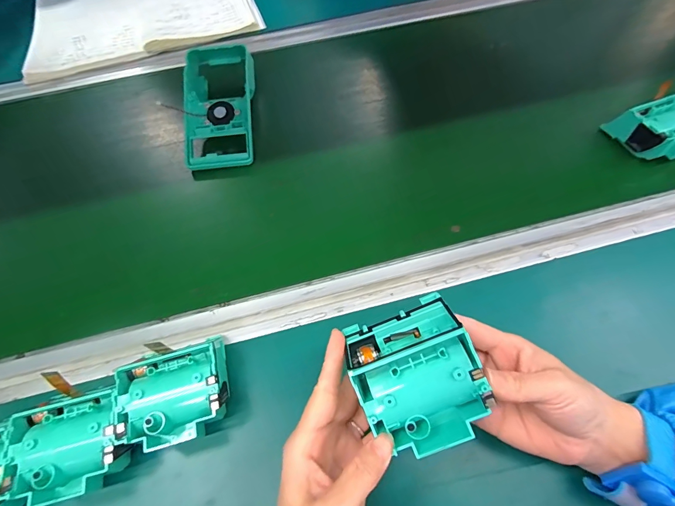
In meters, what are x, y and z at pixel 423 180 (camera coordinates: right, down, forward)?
(0.195, -0.164, 0.823)

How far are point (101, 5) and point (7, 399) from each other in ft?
2.124

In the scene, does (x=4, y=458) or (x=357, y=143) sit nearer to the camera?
(x=4, y=458)

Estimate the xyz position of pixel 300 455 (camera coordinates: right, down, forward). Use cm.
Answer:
(-2.1, 11.5, 20.7)

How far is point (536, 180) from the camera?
2.180ft

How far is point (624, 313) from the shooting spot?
3.095ft

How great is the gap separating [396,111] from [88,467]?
764 mm

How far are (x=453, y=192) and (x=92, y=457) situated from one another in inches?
29.30

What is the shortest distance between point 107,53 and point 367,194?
55.0 centimetres

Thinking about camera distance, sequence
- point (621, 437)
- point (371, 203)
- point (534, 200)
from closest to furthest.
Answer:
point (621, 437)
point (534, 200)
point (371, 203)

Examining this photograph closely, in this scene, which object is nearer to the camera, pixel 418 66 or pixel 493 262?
pixel 493 262

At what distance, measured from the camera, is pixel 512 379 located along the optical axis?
8.76 inches

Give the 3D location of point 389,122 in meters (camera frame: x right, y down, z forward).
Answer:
(0.114, -0.286, 0.803)

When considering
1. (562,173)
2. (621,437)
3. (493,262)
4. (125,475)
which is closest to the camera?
(621,437)

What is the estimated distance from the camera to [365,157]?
0.843 m

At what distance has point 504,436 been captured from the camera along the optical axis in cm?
24.9

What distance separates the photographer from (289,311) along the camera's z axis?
0.339 metres

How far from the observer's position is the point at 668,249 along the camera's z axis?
2.738 feet

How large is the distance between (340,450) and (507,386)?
0.365 ft

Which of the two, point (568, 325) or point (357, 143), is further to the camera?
point (568, 325)

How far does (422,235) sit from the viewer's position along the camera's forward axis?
0.866 meters

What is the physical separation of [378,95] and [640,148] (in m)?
0.505

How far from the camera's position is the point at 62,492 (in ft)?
0.859
